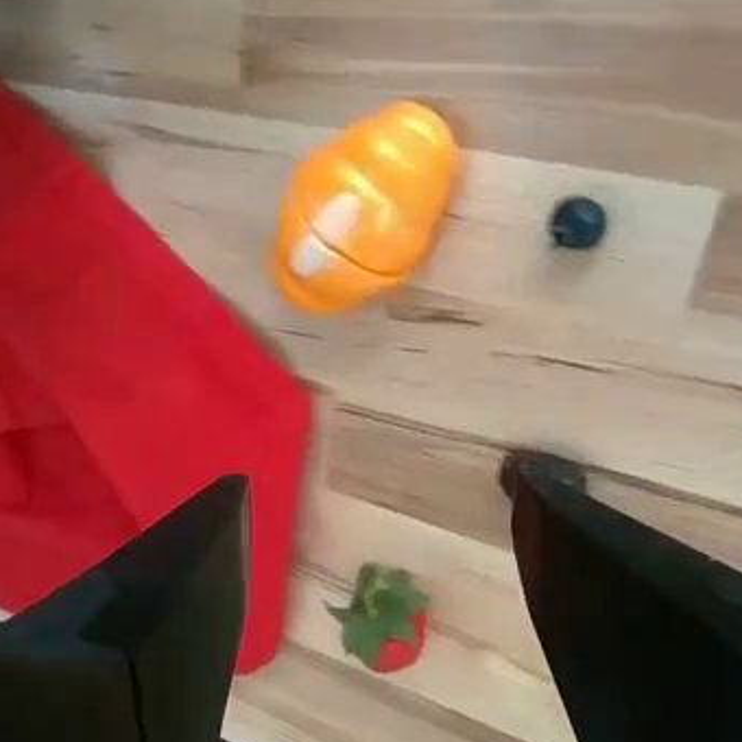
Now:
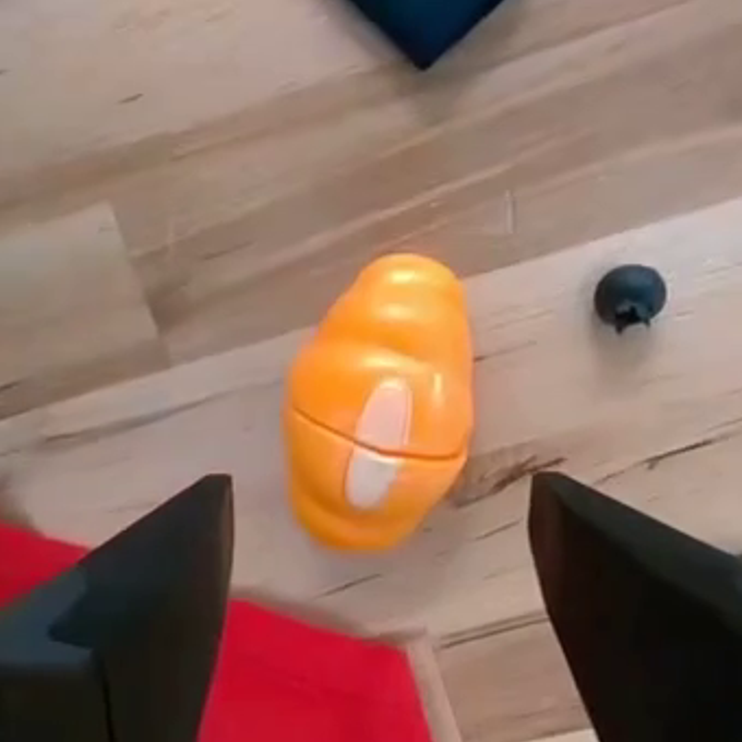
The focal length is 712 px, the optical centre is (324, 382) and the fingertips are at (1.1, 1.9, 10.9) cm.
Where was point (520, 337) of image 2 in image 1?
[490, 215]
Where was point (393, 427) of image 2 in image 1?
[338, 229]
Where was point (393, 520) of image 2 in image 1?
[328, 299]
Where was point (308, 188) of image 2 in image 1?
[388, 18]
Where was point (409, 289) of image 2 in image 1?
[409, 135]
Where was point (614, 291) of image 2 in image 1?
[564, 213]
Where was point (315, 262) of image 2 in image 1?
[368, 82]
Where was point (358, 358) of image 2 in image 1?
[342, 169]
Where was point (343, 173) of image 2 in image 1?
[419, 18]
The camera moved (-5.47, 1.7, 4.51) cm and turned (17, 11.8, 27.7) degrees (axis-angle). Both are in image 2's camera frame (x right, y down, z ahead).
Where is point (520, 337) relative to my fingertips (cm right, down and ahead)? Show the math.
In image 1: (490, 215)
Lens distortion: small
Corrected for the turn = (490, 215) rotated by (-17, -11.8, -27.7) degrees = (300, 402)
Parallax in x = 300 - 520 = -220 px
Pixels from centre = 300 - 324 = -24 px
Depth = (focal length · move right - pixels from centre · move ahead) / parallax = (712 · (-5.47) - (-24) · 4.51) / (-220) = (-3894.64 - (-108.24)) / (-220) = -3786.4 / (-220) = 17.2 cm
Right of the camera = (x - centre x) · depth / focal length = (520 - 324) · 17.2 / 712 = 4.7 cm
Down from the camera = (y - centre y) · depth / focal length = (337 - 382) · 17.2 / 712 = -1.1 cm
Offset = (right, down, depth) - fingertips = (4.7, -1.1, 17.2) - (1.1, 1.9, 10.9) = (3.6, -3.0, 6.3) cm
Would the fingertips close on that exact spot? no
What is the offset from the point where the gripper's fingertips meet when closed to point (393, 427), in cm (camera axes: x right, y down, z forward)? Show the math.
In image 1: (338, 229)
Lens distortion: small
Corrected for the turn = (338, 229) rotated by (-17, -11.8, -27.7) degrees = (172, 481)
Parallax in x = 172 - 393 = -221 px
Pixels from centre = 172 - 324 = -152 px
Depth = (focal length · move right - pixels from centre · move ahead) / parallax = (712 · (-5.47) - (-152) · 4.51) / (-221) = (-3894.64 - (-685.52)) / (-221) = -3209.12 / (-221) = 14.5 cm
Right of the camera = (x - centre x) · depth / focal length = (393 - 324) · 14.5 / 712 = 1.4 cm
Down from the camera = (y - centre y) · depth / focal length = (427 - 382) · 14.5 / 712 = 0.9 cm
Offset = (right, down, depth) - fingertips = (1.4, 0.9, 14.5) - (1.1, 1.9, 10.9) = (0.3, -1.0, 3.6) cm
Would the fingertips close on that exact spot? no
